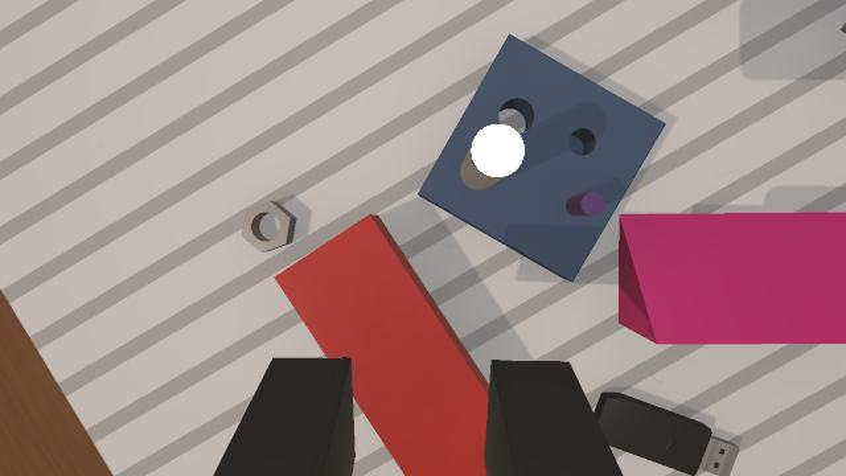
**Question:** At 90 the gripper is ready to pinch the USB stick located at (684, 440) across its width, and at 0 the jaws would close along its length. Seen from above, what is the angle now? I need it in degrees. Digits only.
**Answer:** 19

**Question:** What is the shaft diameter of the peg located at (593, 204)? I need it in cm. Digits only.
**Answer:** 0.7

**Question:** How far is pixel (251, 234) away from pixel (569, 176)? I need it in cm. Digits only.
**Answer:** 11.1

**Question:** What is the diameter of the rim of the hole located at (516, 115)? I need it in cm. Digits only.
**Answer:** 1.2

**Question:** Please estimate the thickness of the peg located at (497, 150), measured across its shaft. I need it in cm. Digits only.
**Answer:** 1.2

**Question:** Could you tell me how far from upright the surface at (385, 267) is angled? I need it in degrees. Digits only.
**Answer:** 90

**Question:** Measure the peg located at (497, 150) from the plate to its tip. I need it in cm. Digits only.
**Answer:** 4.9

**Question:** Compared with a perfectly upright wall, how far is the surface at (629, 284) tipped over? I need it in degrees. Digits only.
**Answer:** 0

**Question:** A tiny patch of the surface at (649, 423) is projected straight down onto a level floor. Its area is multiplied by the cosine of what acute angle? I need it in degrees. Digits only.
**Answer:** 0

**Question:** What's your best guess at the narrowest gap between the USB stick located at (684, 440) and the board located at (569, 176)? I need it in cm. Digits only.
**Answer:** 4.4

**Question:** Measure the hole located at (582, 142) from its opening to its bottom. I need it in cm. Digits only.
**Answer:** 1.4

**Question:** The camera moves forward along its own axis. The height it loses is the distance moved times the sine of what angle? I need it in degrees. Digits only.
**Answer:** 88

